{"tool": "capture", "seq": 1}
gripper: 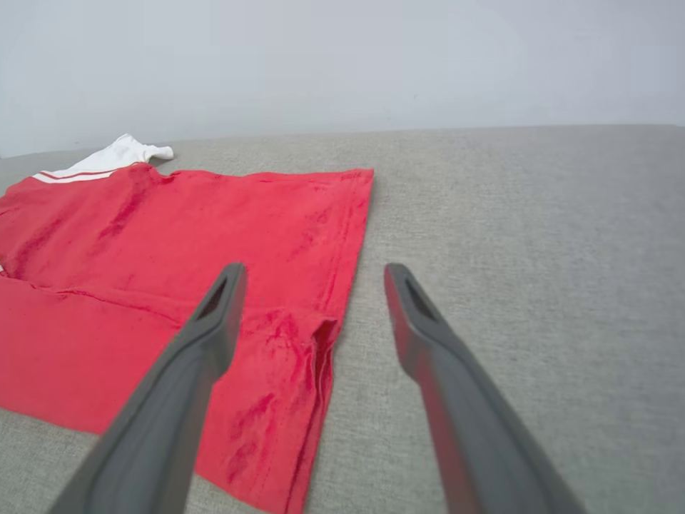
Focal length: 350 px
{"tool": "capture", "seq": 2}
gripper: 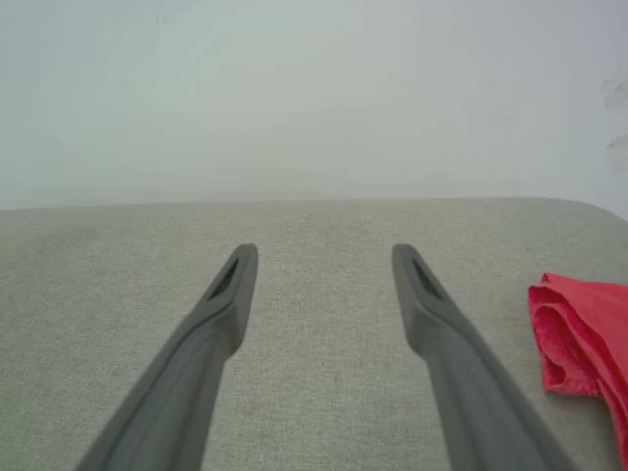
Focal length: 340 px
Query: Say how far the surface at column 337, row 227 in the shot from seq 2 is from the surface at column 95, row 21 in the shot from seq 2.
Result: about 0.543 metres
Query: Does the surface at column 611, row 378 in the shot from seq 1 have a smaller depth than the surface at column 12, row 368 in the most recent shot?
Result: yes
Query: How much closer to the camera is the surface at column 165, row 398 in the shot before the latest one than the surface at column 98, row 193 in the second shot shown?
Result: 0.677 metres
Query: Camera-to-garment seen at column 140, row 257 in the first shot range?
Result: about 0.265 metres
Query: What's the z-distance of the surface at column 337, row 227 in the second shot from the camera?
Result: about 0.412 metres
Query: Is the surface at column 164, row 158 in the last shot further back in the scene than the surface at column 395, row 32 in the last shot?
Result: yes
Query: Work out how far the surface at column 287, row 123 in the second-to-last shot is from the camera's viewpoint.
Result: about 0.569 metres
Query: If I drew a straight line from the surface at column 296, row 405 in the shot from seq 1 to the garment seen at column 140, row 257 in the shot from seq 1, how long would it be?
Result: about 0.181 metres
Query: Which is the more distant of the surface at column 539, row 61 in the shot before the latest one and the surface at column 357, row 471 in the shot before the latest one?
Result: the surface at column 539, row 61 in the shot before the latest one
